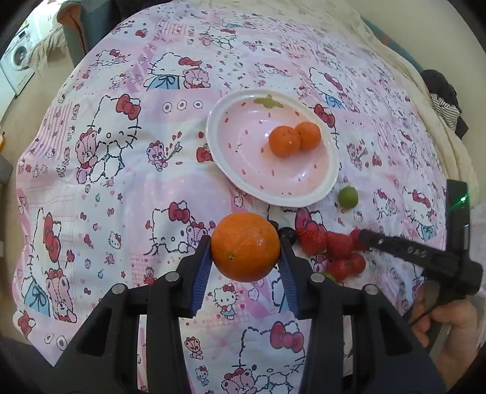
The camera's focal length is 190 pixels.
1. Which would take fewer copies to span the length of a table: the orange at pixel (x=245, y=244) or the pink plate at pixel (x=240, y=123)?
the pink plate
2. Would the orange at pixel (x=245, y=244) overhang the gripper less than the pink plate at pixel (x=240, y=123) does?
yes
